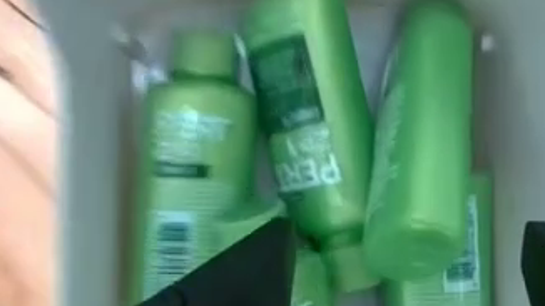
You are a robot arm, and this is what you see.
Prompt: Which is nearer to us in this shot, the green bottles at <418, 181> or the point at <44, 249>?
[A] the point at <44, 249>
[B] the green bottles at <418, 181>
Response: [B] the green bottles at <418, 181>

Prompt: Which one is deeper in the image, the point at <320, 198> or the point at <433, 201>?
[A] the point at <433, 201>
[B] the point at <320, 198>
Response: [B] the point at <320, 198>

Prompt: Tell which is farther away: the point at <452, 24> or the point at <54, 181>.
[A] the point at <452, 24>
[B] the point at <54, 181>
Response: [B] the point at <54, 181>

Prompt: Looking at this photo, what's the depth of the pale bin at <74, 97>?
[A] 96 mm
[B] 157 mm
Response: [B] 157 mm

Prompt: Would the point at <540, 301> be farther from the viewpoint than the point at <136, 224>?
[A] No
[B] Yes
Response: [A] No

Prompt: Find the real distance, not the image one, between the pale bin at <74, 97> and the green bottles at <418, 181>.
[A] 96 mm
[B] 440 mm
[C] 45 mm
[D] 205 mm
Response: [A] 96 mm

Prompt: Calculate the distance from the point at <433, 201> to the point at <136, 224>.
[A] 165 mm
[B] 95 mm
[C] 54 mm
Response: [B] 95 mm

